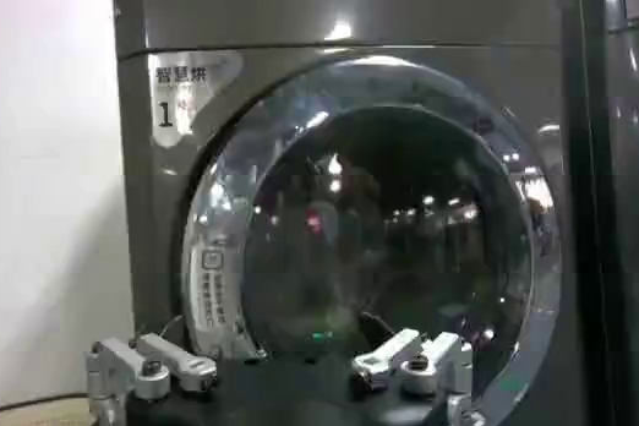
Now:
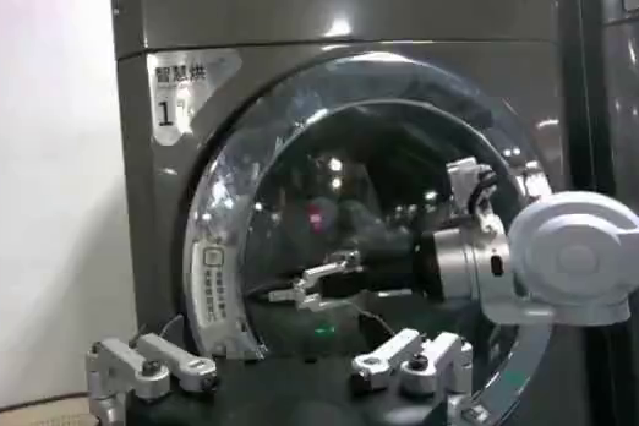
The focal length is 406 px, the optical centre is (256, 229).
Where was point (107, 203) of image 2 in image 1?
[106, 203]
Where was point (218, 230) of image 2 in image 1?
[217, 233]
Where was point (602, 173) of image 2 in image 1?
[603, 179]
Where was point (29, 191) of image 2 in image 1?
[28, 190]
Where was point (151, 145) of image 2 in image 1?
[150, 145]
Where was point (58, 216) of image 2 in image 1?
[56, 215]
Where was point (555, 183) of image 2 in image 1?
[554, 188]
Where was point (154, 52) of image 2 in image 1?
[156, 52]
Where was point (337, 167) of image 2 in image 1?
[337, 170]
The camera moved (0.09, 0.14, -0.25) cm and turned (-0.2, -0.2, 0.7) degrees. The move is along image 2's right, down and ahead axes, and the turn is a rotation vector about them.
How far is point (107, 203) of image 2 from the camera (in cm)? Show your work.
Same point in image 1: (106, 203)
Lens distortion: small
Without the rotation = (106, 203) rotated by (0.2, 0.2, -0.7) degrees = (107, 203)
Shift in x = 107 - 107 = 0 px, too small to triangulate
Depth by eye ≈ 122.4 cm
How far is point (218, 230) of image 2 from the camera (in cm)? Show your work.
Same point in image 1: (217, 233)
Lens distortion: small
Without the rotation = (217, 233) rotated by (0.2, 0.2, -0.7) degrees = (218, 232)
Shift in y = 232 - 230 = 2 px, too small to triangulate
Depth by eye ≈ 49.9 cm
